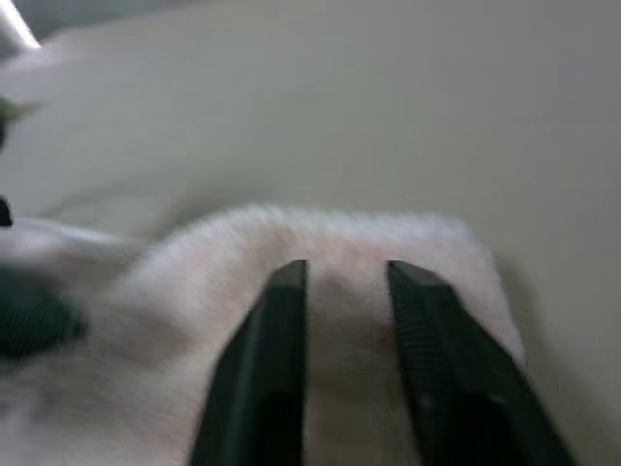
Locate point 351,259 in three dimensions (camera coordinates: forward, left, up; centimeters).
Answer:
(11.3, -1.4, -0.8)

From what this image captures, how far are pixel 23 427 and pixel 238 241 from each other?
0.078 metres

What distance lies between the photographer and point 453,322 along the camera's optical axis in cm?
7.0

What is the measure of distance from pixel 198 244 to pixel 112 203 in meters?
0.101

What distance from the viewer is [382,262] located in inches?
4.34

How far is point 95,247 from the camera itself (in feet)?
0.480

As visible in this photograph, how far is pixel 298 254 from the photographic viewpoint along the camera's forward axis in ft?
0.388

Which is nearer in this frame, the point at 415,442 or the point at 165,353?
the point at 415,442

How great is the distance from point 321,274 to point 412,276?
3.2cm

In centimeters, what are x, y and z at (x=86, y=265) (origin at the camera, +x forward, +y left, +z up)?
(14.0, 8.0, -1.2)

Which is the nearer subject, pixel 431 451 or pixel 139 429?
pixel 431 451

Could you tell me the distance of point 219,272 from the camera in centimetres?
11.9

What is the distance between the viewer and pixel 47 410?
105 millimetres

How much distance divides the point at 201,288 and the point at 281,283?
4.5cm

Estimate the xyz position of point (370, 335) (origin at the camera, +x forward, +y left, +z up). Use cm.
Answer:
(9.6, -1.6, -2.6)

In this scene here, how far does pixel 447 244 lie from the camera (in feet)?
0.360

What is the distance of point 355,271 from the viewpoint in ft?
0.362

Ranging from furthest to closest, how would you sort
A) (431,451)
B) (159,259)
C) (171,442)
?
1. (159,259)
2. (171,442)
3. (431,451)

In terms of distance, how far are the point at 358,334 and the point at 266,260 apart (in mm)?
38

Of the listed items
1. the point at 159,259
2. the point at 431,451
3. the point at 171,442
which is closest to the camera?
the point at 431,451

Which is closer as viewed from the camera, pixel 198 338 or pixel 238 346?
pixel 238 346

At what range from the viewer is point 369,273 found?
0.357 feet
